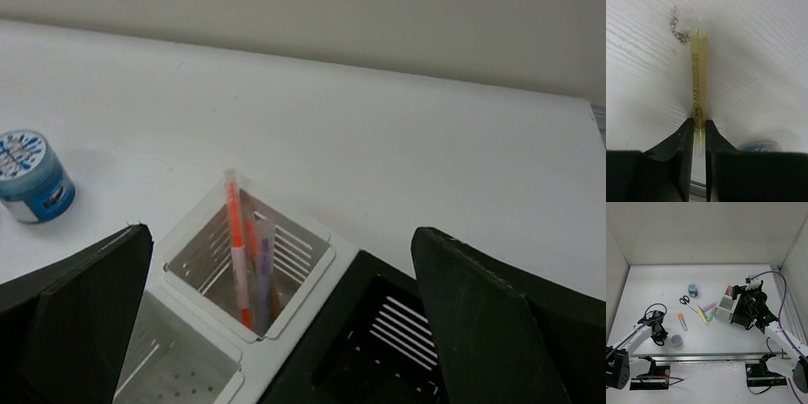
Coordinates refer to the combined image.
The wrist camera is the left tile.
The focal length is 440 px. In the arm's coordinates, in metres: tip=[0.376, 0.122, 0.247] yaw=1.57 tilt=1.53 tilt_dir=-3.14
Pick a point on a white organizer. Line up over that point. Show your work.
White organizer: at (175, 367)
Spot straight below the gripper: (277, 348)
Gap right in the image ~ -0.078 m
Gap up in the image ~ 0.017 m (as if seen from straight overhead; perspective puts the point's pixel below the landing spot)
Image right, in the arm's axes = (cos(yaw), sin(yaw)) = (cos(1.57), sin(1.57)) = (0.001, 1.000)
Image up, in the arm's axes = (-sin(yaw), cos(yaw)) = (-1.000, 0.001)
Move = gap right * image right + gap up * image up = -0.078 * (0.001, 1.000) + 0.017 * (-1.000, 0.001) = (-0.017, -0.078) m
Goal = tip + move = (0.376, 0.122) + (-0.017, -0.078) = (0.359, 0.044) m
Length of the move = sqrt((-0.017)**2 + (-0.078)**2) = 0.080 m
Lined up already (within 0.02 m)? 0.080 >= 0.02, so no
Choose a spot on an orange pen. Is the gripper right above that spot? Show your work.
Orange pen: at (234, 255)
Spot straight below the gripper: (277, 348)
Gap right in the image ~ -0.031 m
Gap up in the image ~ 0.069 m
Image right, in the arm's axes = (cos(yaw), sin(yaw)) = (cos(1.57), sin(1.57)) = (0.001, 1.000)
Image up, in the arm's axes = (-sin(yaw), cos(yaw)) = (-1.000, 0.001)
Move = gap right * image right + gap up * image up = -0.031 * (0.001, 1.000) + 0.069 * (-1.000, 0.001) = (-0.069, -0.031) m
Goal = tip + move = (0.376, 0.122) + (-0.069, -0.031) = (0.307, 0.091) m
Length of the move = sqrt((-0.069)**2 + (-0.031)**2) = 0.076 m
Lined up (within 0.02 m)? 0.076 >= 0.02, so no
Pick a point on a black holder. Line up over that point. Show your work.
Black holder: at (372, 356)
Spot straight below the gripper: (277, 348)
Gap right in the image ~ 0.073 m
Gap up in the image ~ 0.028 m
Image right, in the arm's axes = (cos(yaw), sin(yaw)) = (cos(1.57), sin(1.57)) = (0.001, 1.000)
Image up, in the arm's axes = (-sin(yaw), cos(yaw)) = (-1.000, 0.001)
Move = gap right * image right + gap up * image up = 0.073 * (0.001, 1.000) + 0.028 * (-1.000, 0.001) = (-0.028, 0.073) m
Goal = tip + move = (0.376, 0.122) + (-0.028, 0.073) = (0.348, 0.195) m
Length of the move = sqrt((-0.028)**2 + 0.073**2) = 0.078 m
Lined up already (within 0.02 m)? 0.078 >= 0.02, so no
